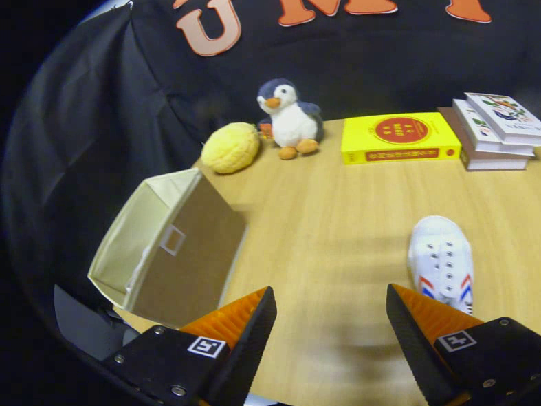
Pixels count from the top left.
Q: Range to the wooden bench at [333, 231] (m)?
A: I'd say 0.352 metres.
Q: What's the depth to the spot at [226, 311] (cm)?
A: It's 11.4 centimetres away.
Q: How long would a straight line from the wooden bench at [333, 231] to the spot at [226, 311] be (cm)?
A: They're about 27.1 centimetres apart.
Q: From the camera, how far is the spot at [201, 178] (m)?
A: 0.340 metres, roughly.
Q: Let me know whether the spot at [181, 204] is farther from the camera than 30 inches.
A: no
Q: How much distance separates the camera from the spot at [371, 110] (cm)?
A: Its depth is about 63.3 centimetres.
